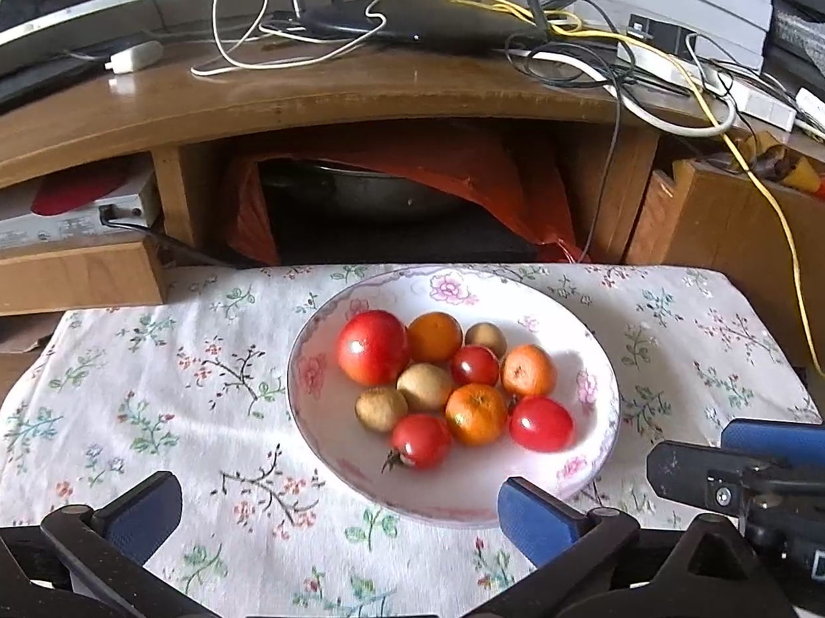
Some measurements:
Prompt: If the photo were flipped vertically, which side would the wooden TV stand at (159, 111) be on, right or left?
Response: left

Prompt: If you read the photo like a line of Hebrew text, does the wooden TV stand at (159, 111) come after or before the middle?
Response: after

